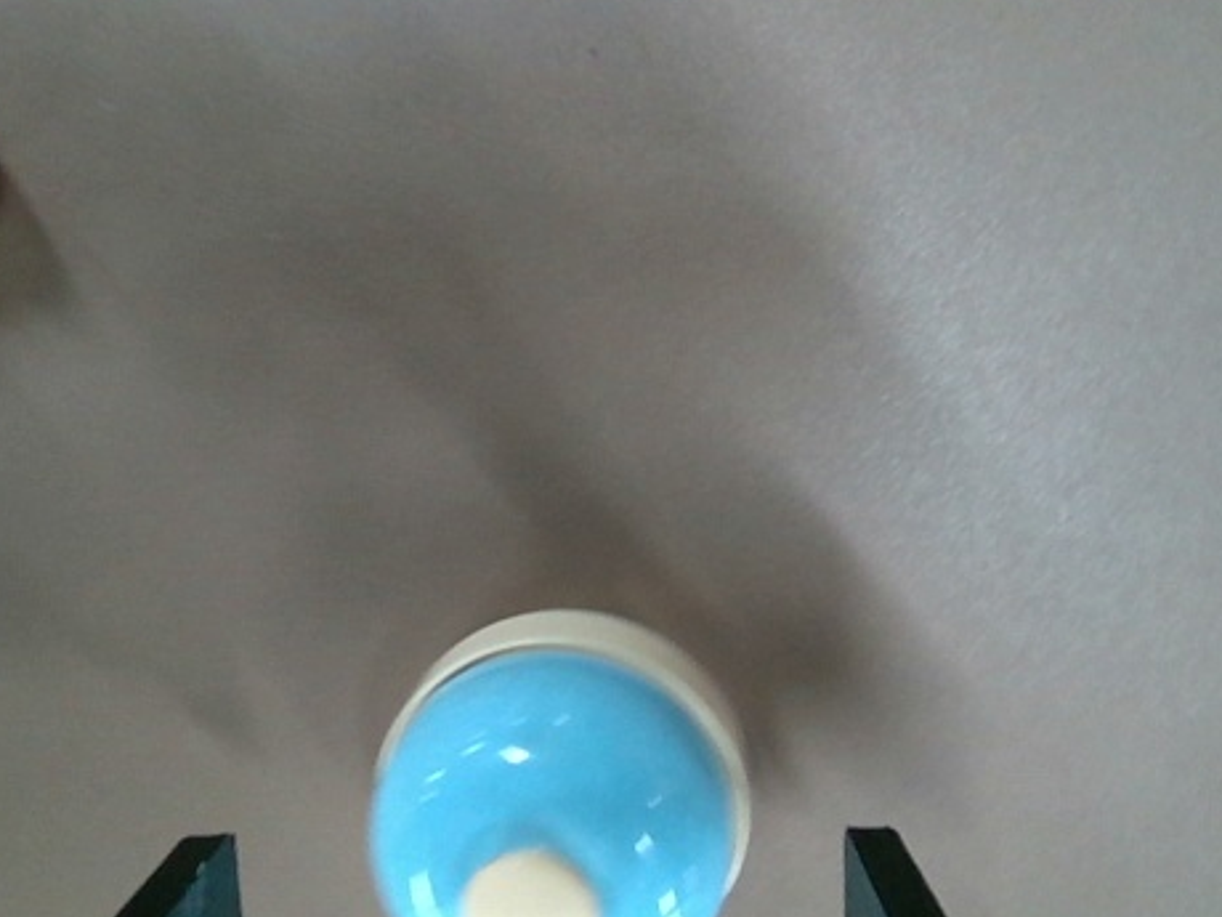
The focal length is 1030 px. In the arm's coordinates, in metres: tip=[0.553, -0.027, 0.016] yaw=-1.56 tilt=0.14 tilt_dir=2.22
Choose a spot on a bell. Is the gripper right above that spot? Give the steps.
Bell: at (559, 814)
Spot straight below the gripper: (541, 849)
Offset right in the image ≈ 0.006 m
Offset up in the image ≈ 0.016 m
Image right, in the arm's axes = (cos(yaw), sin(yaw)) = (cos(-1.56), sin(-1.56)) = (0.011, -1.000)
Image up, in the arm's axes = (-sin(yaw), cos(yaw)) = (1.000, 0.011)
Move = offset right · image right + offset up · image up = 0.006 · (0.011, -1.000) + 0.016 · (1.000, 0.011) = (0.016, -0.006) m
Goal = tip + move = (0.553, -0.027) + (0.016, -0.006) = (0.569, -0.033) m
Distance to move = √(0.016² + (-0.006)²) = 0.017 m
Lined up (within 0.02 m)? 0.017 < 0.02, so yes
